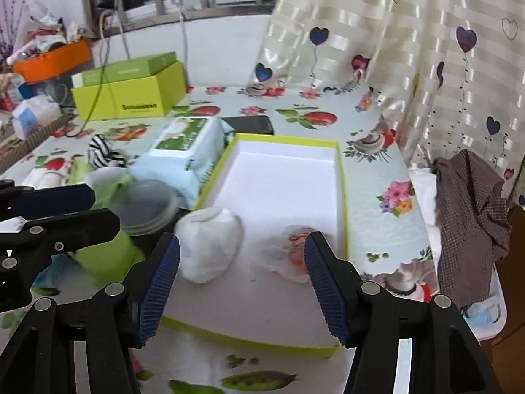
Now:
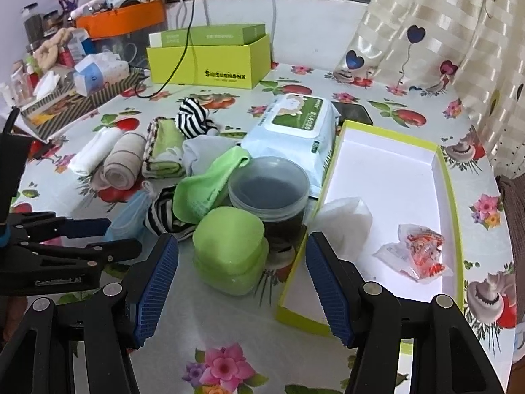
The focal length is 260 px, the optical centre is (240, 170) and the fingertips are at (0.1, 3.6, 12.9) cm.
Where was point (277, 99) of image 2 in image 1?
[168, 124]
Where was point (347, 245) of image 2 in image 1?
[210, 251]
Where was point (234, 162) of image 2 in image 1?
[113, 189]
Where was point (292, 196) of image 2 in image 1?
[157, 212]
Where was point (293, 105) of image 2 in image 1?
[178, 128]
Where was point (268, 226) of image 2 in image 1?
[138, 240]
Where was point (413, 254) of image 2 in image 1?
[291, 254]
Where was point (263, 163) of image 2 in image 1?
[138, 186]
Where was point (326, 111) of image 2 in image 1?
[209, 129]
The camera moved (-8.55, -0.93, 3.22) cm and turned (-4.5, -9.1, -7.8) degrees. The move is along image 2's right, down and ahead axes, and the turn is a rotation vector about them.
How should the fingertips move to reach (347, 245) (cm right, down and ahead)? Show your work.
Same point in image 1: (210, 251)
Lens distortion: too large to triangulate
Depth ~ 17.6 cm
Right of the camera ~ 8.0 cm
Down from the camera ~ 5.6 cm
Offset = (right, down, depth) - fingertips = (8.0, 5.6, 17.6) - (0.1, 3.6, 12.9) = (7.9, 2.0, 4.7) cm
Would closing now pinch that exact spot? no
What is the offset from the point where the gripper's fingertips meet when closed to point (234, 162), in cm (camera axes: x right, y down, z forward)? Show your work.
Same point in image 1: (113, 189)
Lens distortion: too large to triangulate
Depth ~ 23.4 cm
Right of the camera = (x - centre x) * depth / focal length = (234 - 240) * 23.4 / 260 = -0.5 cm
Down from the camera = (y - centre y) * depth / focal length = (162 - 170) * 23.4 / 260 = -0.7 cm
Offset = (right, down, depth) - fingertips = (-0.5, -0.7, 23.4) - (0.1, 3.6, 12.9) = (-0.6, -4.3, 10.5) cm
Would closing now pinch that exact spot? no
